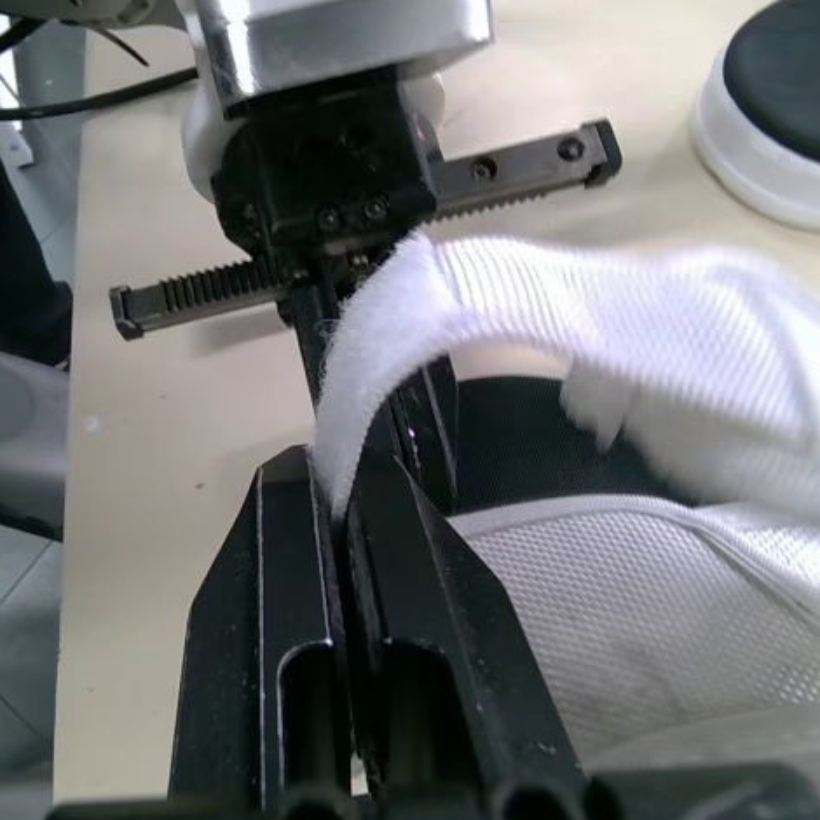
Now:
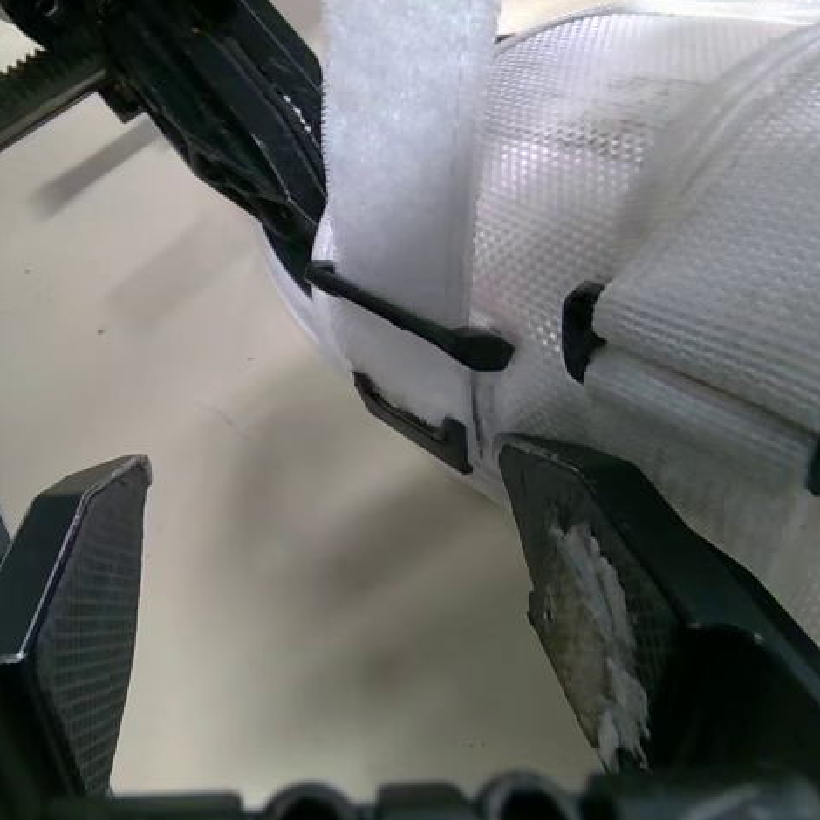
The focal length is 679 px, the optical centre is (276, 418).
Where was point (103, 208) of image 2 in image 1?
[249, 361]
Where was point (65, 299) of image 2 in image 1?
[186, 434]
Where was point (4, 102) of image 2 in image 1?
[190, 299]
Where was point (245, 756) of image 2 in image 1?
out of view
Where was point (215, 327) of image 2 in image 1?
hidden
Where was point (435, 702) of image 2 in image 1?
out of view
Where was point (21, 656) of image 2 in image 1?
on the gripper
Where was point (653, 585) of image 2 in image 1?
on the gripper
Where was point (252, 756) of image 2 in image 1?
out of view
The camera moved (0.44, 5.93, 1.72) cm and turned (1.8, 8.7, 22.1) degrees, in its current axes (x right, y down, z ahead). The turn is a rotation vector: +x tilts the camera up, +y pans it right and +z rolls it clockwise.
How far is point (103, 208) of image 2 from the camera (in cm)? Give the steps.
Same point in image 1: (249, 361)
Lens distortion: small
With the camera's turn undone = (249, 361) rotated by (-1.8, -8.7, -22.1) degrees = (131, 416)
Parallax in y = 416 - 208 = 208 px
Pixels from centre = 416 - 418 = -2 px
Depth = (focal length * move down - pixels from centre * move ahead) / parallax = (679 * 5.93 - (-2) * 1.72) / 208 = (4026.47 - (-3.44)) / 208 = 4029.91 / 208 = 19.4 cm
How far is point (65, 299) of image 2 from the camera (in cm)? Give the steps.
Same point in image 1: (186, 434)
Lens distortion: small
With the camera's turn undone = (186, 434) rotated by (-1.8, -8.7, -22.1) degrees = (98, 510)
Parallax in y = 510 - 299 = 211 px
Pixels from centre = 510 - 418 = 92 px
Depth = (focal length * move down - pixels from centre * move ahead) / parallax = (679 * 5.93 - 92 * 1.72) / 211 = (4026.47 - 158.24) / 211 = 3868.23 / 211 = 18.3 cm
